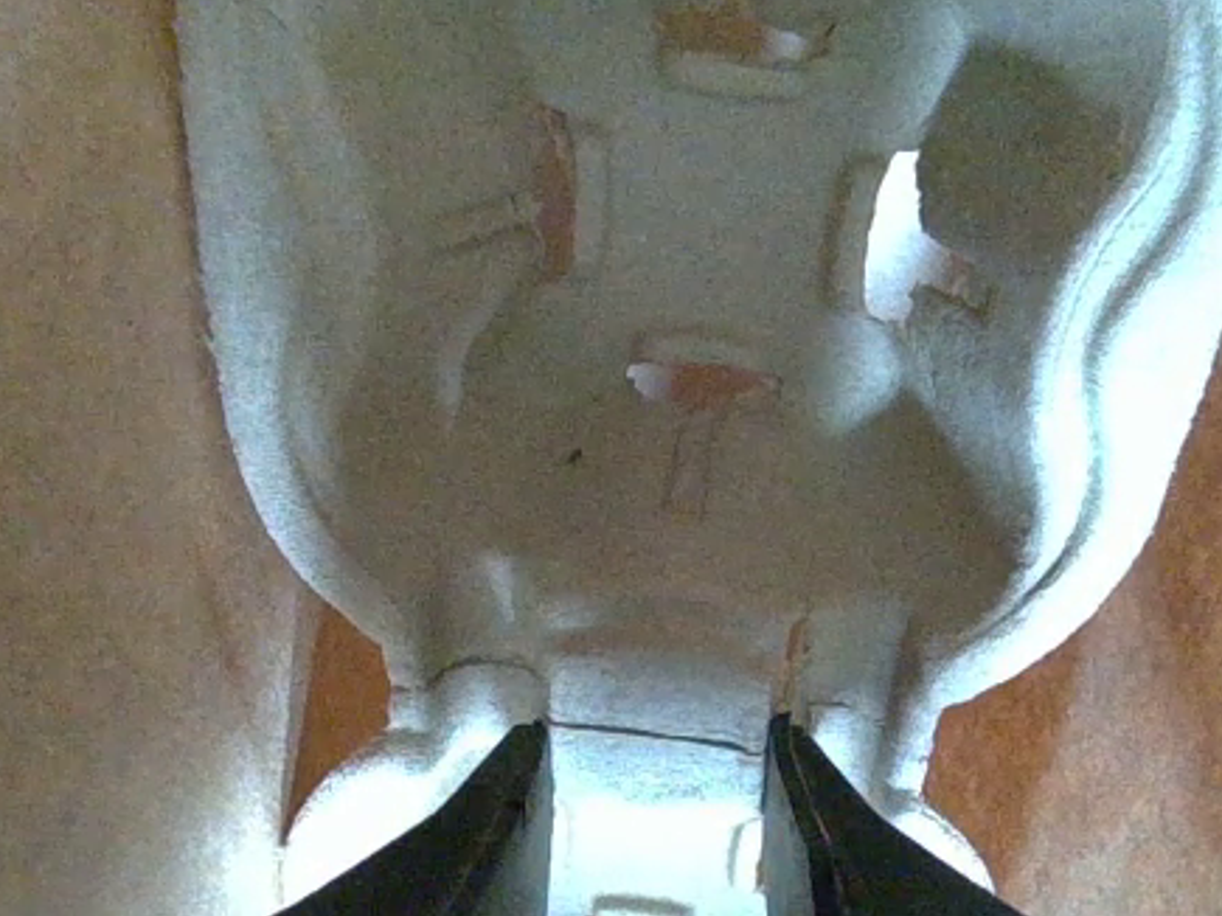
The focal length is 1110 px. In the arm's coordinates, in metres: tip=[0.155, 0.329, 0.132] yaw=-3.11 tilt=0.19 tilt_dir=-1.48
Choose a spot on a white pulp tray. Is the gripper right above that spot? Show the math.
White pulp tray: pixel (700, 338)
Where the gripper would land: (662, 744)
Error right in the picture ≈ 0.005 m
Error up in the picture ≈ 0.048 m
Picture right, in the arm's axes = (cos(yaw), sin(yaw)) = (cos(-3.11), sin(-3.11)) = (-1.000, -0.032)
Picture up, in the arm's axes = (-sin(yaw), cos(yaw)) = (0.032, -1.000)
Move = error right × picture right + error up × picture up = 0.005 × (-1.000, -0.032) + 0.048 × (0.032, -1.000) = (-0.003, -0.048) m
New position = tip + move = (0.155, 0.329) + (-0.003, -0.048) = (0.152, 0.281) m
Length of the move = √((-0.003)² + (-0.048)²) = 0.048 m
Lined up (within 0.02 m)? 0.048 ≥ 0.02, so no
